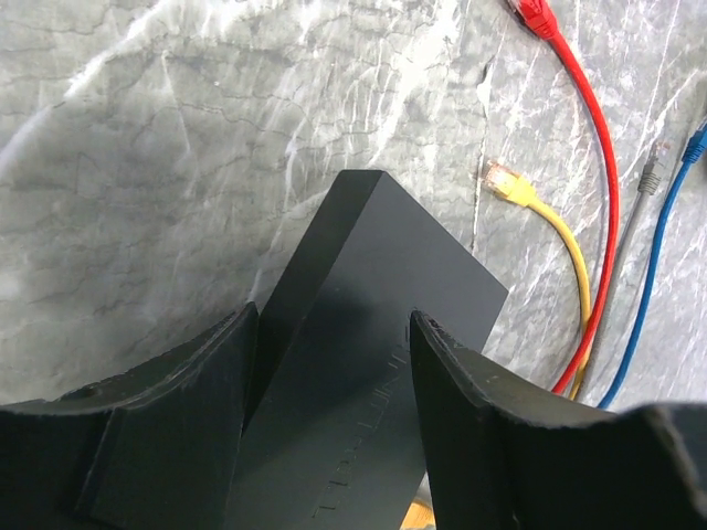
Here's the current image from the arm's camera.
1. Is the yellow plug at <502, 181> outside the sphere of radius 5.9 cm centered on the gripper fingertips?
yes
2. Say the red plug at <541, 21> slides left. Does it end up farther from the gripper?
no
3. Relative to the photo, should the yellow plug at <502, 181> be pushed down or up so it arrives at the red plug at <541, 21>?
up
